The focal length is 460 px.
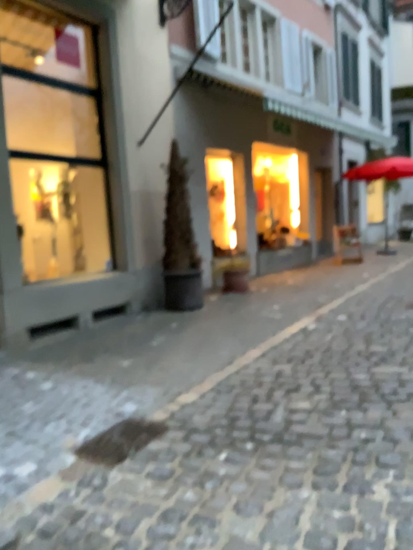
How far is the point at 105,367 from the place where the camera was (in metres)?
4.03

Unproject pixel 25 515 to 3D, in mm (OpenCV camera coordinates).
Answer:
(-845, 1161, 2164)

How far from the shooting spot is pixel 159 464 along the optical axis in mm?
2500

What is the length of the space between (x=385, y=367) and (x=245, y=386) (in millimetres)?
1074

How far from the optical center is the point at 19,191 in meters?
4.77

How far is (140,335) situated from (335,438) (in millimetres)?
2833

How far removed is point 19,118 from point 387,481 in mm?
4580

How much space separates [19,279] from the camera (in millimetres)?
4625

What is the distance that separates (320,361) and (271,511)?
6.52 ft

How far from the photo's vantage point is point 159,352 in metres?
4.38

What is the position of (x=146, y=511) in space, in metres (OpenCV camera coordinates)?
(-0.27, 1.11, 2.11)

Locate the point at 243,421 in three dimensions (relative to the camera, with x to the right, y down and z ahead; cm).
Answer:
(24, 97, 293)

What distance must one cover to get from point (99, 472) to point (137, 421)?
62 centimetres

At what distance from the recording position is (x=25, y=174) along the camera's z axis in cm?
489

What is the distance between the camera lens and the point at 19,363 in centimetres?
422

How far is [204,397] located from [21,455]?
1275 millimetres

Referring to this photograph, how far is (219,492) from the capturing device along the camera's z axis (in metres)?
2.20

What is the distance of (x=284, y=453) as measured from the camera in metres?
2.49
